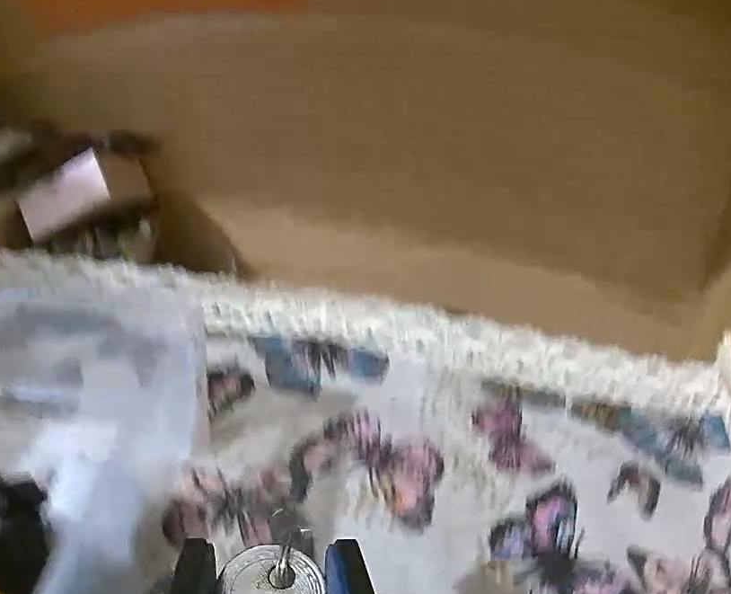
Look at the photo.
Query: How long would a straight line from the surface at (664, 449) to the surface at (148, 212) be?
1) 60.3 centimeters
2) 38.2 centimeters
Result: 2
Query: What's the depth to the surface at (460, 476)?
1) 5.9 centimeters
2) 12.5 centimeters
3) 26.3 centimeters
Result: 3
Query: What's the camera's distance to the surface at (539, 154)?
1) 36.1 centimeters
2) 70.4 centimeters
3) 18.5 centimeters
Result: 1
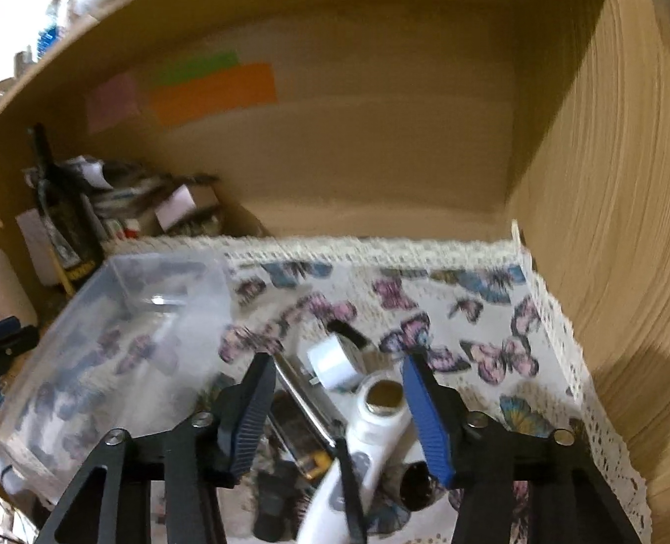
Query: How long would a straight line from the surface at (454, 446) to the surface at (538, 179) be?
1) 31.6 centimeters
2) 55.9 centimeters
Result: 1
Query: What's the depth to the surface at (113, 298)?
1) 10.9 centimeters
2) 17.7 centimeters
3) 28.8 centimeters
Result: 3
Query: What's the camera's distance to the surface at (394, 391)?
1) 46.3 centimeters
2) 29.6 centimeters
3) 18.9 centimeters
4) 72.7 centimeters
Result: 3
